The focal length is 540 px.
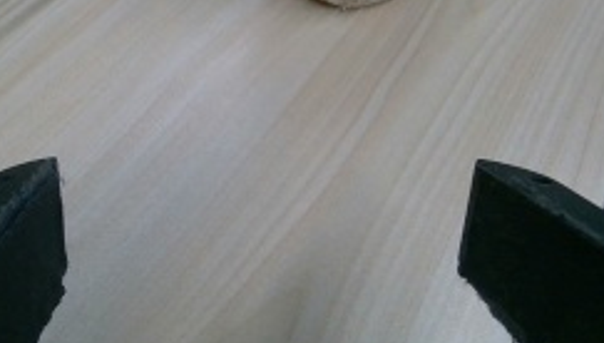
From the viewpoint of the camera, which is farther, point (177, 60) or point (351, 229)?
point (177, 60)

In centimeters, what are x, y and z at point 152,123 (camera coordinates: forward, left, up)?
(18.2, 5.2, 1.7)

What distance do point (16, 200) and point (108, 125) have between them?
0.108 meters

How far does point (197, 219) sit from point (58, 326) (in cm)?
5.1

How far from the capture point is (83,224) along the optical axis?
0.160 m

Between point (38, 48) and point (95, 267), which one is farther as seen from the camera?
point (38, 48)

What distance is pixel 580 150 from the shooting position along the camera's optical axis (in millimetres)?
207

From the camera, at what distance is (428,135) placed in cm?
19.9

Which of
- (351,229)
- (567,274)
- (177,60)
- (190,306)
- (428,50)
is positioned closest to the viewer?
(567,274)

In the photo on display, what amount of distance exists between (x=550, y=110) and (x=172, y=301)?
15.4 cm

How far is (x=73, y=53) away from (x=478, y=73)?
0.505 feet

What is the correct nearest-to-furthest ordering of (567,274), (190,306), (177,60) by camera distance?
(567,274) → (190,306) → (177,60)

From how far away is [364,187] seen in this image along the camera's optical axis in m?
0.184

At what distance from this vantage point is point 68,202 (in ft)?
0.532

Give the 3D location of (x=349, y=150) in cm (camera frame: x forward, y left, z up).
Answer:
(19.0, -1.5, 0.7)

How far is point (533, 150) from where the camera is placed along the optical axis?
203mm

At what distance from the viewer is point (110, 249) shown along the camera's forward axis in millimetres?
158

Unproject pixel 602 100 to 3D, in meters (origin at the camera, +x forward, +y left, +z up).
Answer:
(0.221, -0.111, 0.027)

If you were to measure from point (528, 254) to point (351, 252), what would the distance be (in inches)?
3.41

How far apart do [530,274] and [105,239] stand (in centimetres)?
11.8

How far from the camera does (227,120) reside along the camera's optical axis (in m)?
0.187

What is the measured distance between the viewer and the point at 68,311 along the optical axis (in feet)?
0.479

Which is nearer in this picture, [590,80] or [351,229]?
[351,229]
